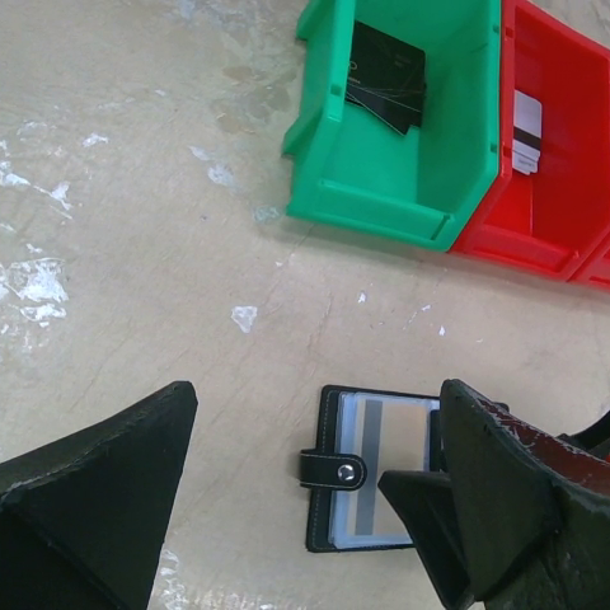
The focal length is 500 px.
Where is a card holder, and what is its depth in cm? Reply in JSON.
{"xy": [329, 473], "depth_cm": 29.0}
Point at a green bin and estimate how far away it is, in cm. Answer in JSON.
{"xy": [411, 187], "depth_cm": 37.4}
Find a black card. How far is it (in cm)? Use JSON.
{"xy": [385, 75], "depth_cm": 36.8}
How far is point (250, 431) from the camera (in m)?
0.301
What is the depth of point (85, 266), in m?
0.272
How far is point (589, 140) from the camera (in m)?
0.390
